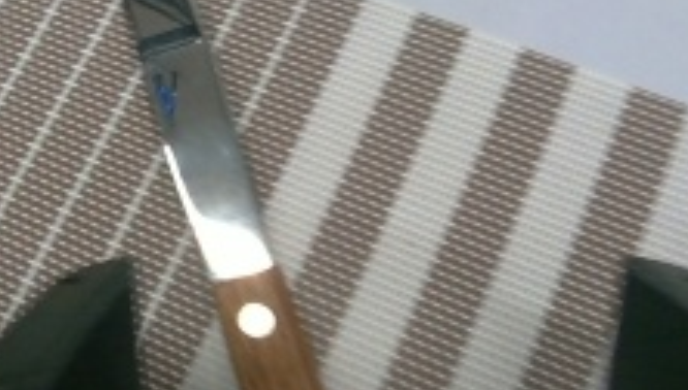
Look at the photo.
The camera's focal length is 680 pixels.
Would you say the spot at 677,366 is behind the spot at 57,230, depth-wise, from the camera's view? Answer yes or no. no
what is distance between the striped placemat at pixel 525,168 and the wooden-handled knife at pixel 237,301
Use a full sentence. The striped placemat at pixel 525,168 and the wooden-handled knife at pixel 237,301 sit about 6.1 cm from each other.
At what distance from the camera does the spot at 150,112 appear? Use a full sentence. Seen from the camera, the spot at 150,112 lies at a depth of 13.9 cm.
